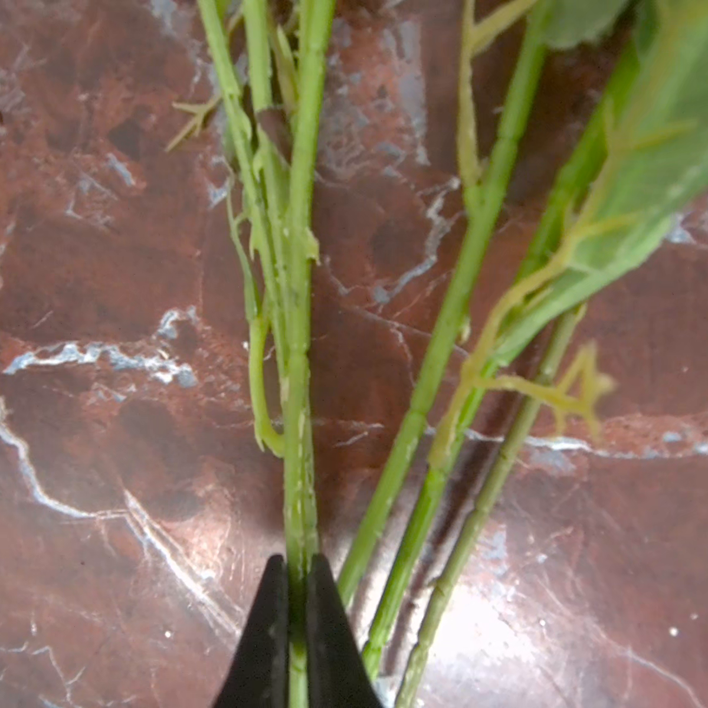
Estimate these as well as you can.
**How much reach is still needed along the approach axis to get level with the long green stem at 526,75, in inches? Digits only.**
1.8

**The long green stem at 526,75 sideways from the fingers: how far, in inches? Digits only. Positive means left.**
-2.1

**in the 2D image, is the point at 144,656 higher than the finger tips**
no

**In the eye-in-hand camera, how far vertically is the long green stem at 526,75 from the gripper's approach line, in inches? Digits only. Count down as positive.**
-3.9

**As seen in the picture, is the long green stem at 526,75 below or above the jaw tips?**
above

